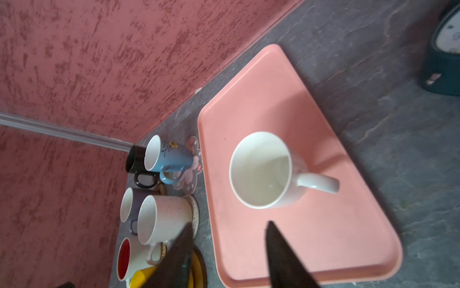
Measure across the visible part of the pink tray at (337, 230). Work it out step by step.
Actual size: about 27.3 cm
Edge pixels: (212, 234), (345, 151)
Size in pixels = sqrt((345 - 212)^2 + (234 - 151)^2) = 157 px
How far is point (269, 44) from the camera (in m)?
0.363
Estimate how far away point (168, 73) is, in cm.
49.7
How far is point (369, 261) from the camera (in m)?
0.177
